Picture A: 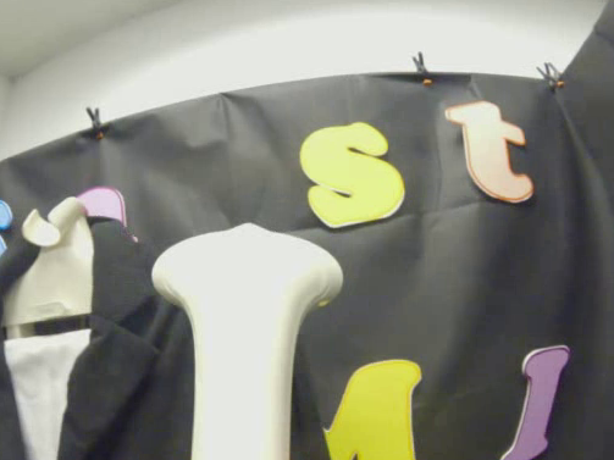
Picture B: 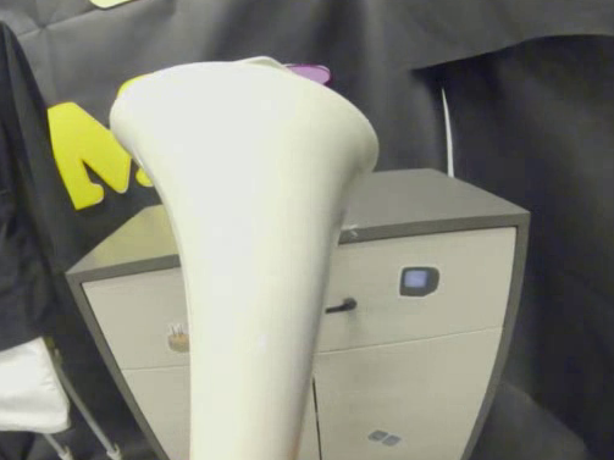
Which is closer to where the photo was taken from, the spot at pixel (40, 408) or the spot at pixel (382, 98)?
Comparing the spot at pixel (40, 408) with the spot at pixel (382, 98), the nearer to the camera is the spot at pixel (40, 408).
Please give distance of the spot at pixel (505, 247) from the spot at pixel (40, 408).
Going straight from the spot at pixel (505, 247) to the spot at pixel (40, 408) covers 56.3 cm.
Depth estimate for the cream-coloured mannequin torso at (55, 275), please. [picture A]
Along the camera's viewing axis, the cream-coloured mannequin torso at (55, 275) is 32.2 cm out.
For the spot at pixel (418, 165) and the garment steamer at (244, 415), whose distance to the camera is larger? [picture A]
Ranking the spot at pixel (418, 165) and the garment steamer at (244, 415) by depth, the farther comes out as the spot at pixel (418, 165).
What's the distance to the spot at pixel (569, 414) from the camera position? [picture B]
From the lens, the spot at pixel (569, 414) is about 46.5 cm away.
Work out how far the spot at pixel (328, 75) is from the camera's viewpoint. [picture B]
The range from the camera to the spot at pixel (328, 75) is 75.1 cm.
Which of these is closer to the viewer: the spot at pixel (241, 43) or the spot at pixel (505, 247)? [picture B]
Measured from the camera, the closer of the spot at pixel (241, 43) and the spot at pixel (505, 247) is the spot at pixel (505, 247).
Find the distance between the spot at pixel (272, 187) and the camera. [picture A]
The distance from the camera to the spot at pixel (272, 187) is 78.8 cm.
